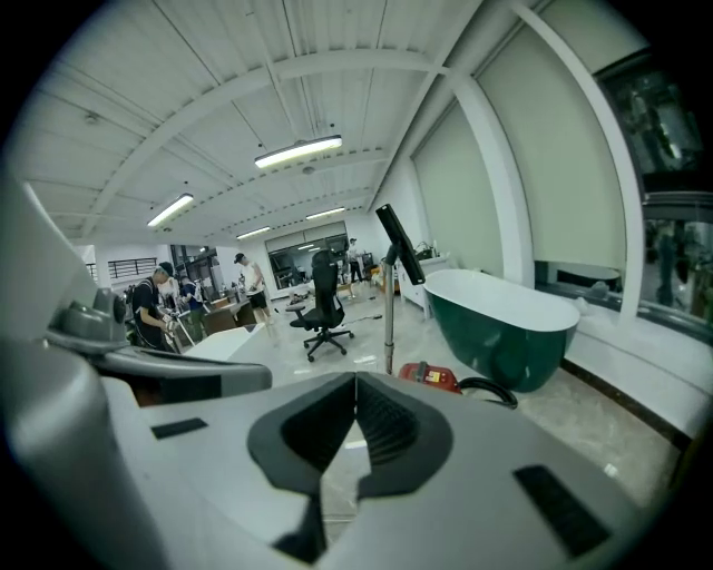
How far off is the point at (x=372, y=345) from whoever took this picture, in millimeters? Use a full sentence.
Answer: In camera coordinates, the point at (x=372, y=345) has a depth of 1854 millimeters.
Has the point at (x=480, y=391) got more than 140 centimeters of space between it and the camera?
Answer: Nope.
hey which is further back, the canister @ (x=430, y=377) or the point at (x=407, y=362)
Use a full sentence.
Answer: Between the canister @ (x=430, y=377) and the point at (x=407, y=362), the more distant from the lens is the point at (x=407, y=362).
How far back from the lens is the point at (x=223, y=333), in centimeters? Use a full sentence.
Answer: From where the picture was taken, the point at (x=223, y=333) is about 155.1 centimeters away.
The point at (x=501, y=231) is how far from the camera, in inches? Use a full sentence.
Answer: The point at (x=501, y=231) is at a depth of 46.2 inches.
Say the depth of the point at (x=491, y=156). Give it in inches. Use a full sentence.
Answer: The camera is separated from the point at (x=491, y=156) by 38.6 inches.
